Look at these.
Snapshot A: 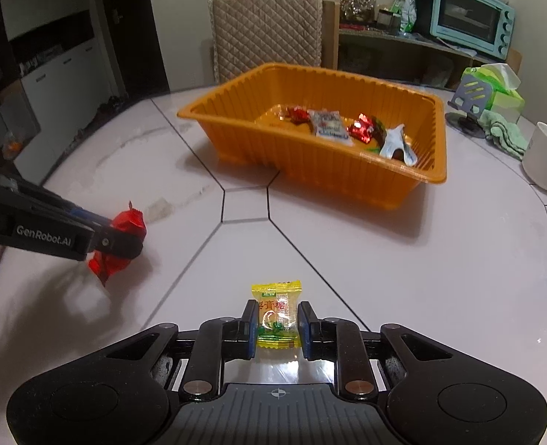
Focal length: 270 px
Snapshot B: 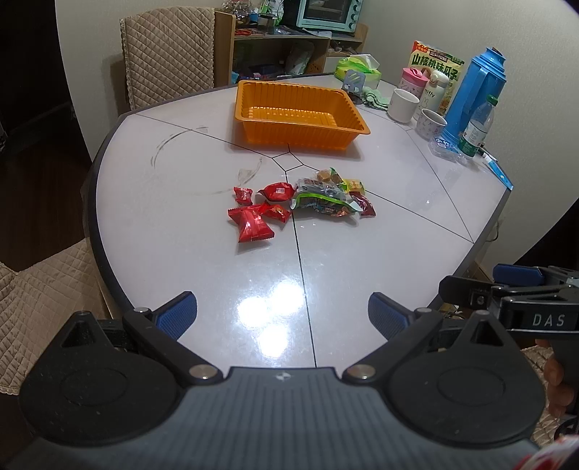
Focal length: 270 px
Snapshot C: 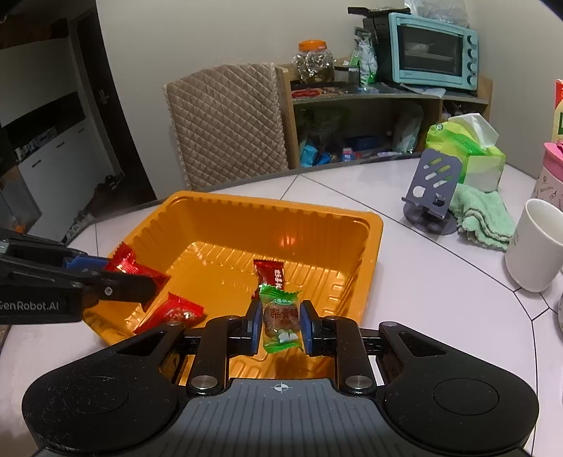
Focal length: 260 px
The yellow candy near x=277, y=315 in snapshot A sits 140 mm from the camera.
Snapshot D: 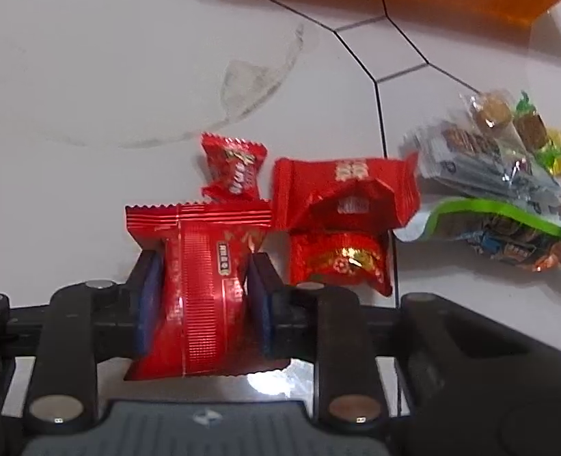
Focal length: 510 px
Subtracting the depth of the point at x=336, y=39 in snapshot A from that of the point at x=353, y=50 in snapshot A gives 324 mm.
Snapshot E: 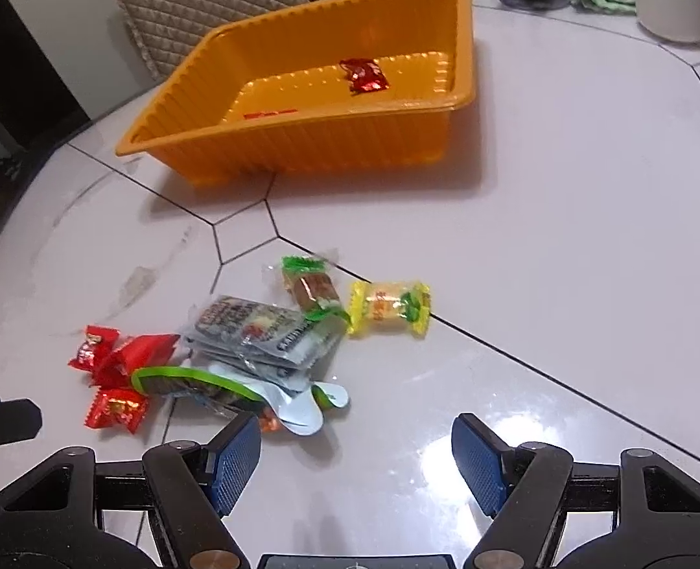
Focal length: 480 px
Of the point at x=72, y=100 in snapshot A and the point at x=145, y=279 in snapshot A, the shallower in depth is the point at x=145, y=279 in snapshot A.
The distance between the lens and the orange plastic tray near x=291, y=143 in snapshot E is 332 mm.
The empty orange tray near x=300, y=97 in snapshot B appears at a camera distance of 629 mm.
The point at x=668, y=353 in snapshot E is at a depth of 209 mm.
